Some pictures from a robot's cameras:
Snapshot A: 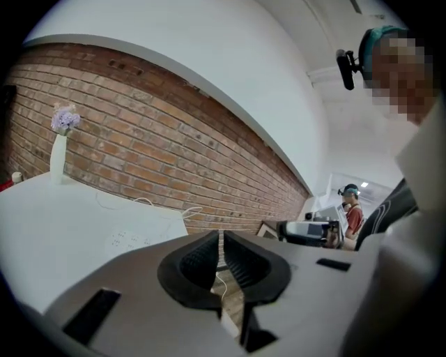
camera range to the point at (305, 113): 0.907 metres.
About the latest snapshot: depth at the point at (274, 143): 0.731 metres.
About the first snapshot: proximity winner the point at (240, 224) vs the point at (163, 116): The point at (163, 116).
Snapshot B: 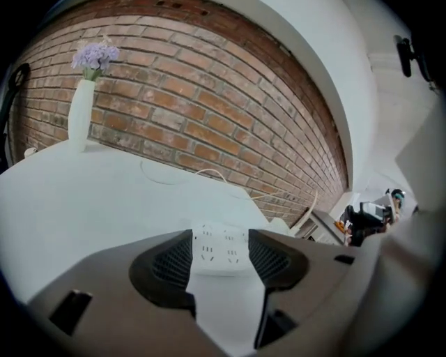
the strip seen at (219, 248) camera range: 0.155 metres.
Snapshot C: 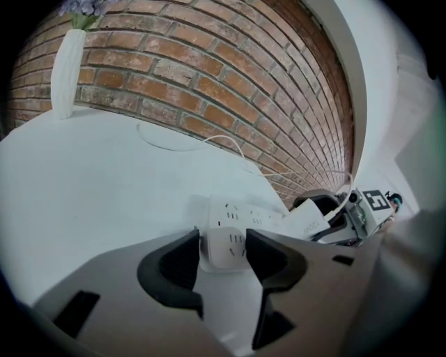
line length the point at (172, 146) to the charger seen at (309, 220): 0.315 metres.
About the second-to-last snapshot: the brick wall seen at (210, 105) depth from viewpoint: 0.325 metres.
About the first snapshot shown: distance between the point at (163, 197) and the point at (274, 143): 0.838 metres.
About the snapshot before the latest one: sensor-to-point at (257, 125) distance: 0.405 metres.
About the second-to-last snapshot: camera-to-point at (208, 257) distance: 0.133 metres.
